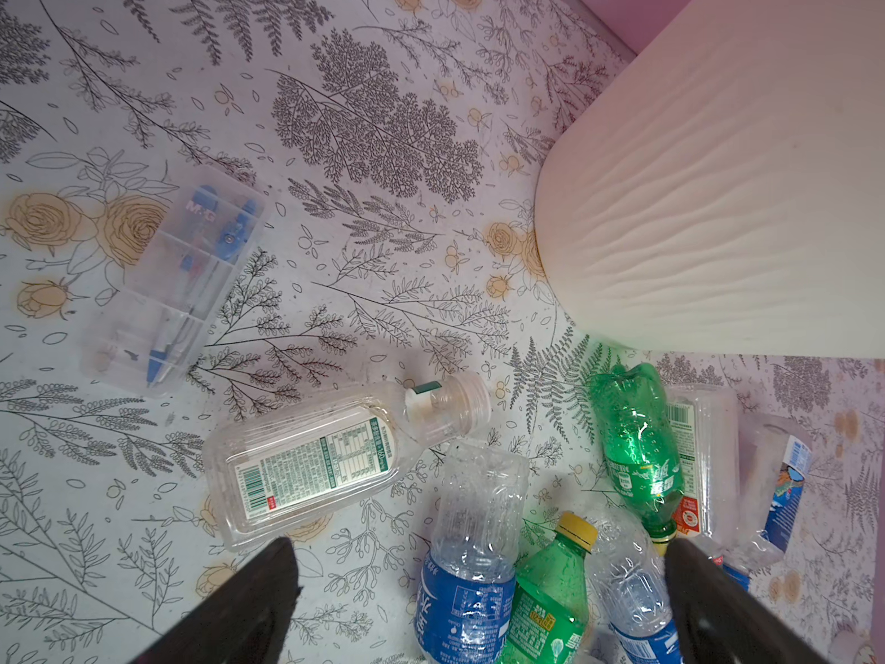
For the TCP to aim directly at the green yellow-capped bottle at <550, 613>, the required in-plane correction is 49 mm to the right and 193 mm down.
The along-axis distance from the fingertips to the red label at <686, 514> works out to 182 mm.
Laterally, the red label at <686, 514> lies away from the gripper tips by 189 mm to the right.
Along the gripper's pointing direction, the green yellow-capped bottle at <550, 613> lies ahead of the fingertips by 98 mm.
